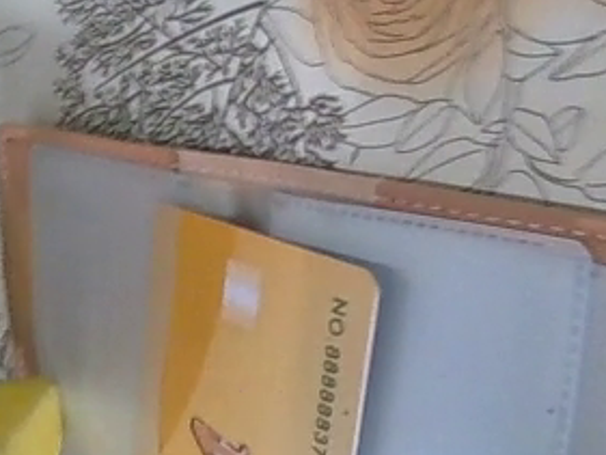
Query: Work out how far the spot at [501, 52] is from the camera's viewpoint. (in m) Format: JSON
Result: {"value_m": 0.118}
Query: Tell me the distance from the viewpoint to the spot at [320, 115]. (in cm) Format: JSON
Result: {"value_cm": 14.0}
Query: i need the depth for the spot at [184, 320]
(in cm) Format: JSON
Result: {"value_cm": 15.9}
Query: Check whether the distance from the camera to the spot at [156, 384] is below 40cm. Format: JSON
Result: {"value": true}
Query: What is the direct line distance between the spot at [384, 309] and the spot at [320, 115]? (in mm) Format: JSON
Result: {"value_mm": 34}
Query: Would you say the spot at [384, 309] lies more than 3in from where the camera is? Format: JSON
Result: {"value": true}
